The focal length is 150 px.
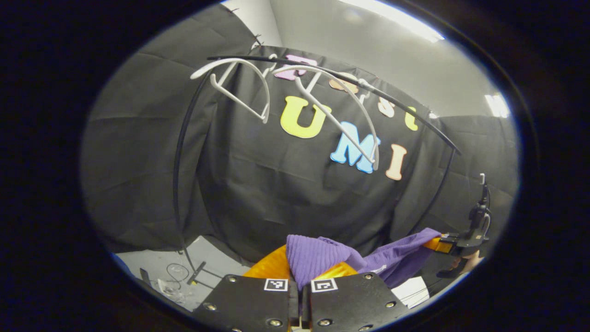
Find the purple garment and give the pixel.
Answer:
[318,257]

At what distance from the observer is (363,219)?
0.860 meters

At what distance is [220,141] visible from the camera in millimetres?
845

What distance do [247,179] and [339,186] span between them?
561 mm

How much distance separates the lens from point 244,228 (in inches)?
36.85

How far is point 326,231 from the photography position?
85.2 centimetres

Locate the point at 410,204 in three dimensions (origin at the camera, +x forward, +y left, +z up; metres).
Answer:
(0.782, -0.816, -0.290)

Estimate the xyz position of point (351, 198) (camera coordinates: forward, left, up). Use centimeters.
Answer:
(84.7, -34.8, -20.7)

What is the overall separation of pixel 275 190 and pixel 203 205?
0.626 meters

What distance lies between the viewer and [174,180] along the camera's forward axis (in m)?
0.385

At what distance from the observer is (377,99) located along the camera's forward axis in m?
0.817

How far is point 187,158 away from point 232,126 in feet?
1.227

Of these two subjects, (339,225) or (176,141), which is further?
(339,225)

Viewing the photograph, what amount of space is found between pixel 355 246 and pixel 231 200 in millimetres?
962

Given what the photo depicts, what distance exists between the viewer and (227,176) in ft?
2.859

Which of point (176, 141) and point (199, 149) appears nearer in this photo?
point (176, 141)

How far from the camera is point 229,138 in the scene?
841 mm
